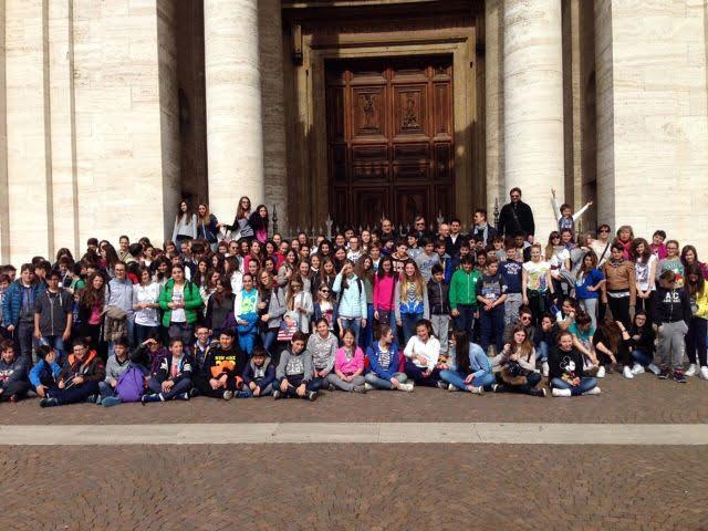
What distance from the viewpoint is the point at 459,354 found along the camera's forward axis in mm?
9359

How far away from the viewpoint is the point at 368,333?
1077 centimetres

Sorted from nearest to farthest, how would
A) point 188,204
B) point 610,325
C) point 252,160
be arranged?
point 610,325, point 252,160, point 188,204

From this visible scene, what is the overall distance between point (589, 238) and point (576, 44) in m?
7.28

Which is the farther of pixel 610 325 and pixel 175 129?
pixel 175 129

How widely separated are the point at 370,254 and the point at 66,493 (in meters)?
6.22

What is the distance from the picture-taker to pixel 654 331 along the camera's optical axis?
10.2 meters

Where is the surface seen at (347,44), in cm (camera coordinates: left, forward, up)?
(17, 1934, 615)

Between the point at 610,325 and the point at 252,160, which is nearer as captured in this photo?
the point at 610,325

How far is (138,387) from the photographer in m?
9.03

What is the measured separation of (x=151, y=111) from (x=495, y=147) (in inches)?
331

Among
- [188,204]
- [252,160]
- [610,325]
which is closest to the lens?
[610,325]

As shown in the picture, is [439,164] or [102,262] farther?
[439,164]

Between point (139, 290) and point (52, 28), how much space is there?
9159 millimetres

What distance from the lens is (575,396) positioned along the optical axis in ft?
28.7

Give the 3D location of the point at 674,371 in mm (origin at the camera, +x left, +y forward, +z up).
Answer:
(-4426, 9586, -1460)

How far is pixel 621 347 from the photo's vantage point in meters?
10.1

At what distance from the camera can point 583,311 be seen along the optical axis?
10000 millimetres

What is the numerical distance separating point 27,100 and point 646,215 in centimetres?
1385

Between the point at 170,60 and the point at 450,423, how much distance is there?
11.4 metres

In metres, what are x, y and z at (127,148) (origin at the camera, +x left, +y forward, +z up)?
(4.86, 14.91, 2.51)

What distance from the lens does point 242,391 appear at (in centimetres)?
913

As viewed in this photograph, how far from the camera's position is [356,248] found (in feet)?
37.0
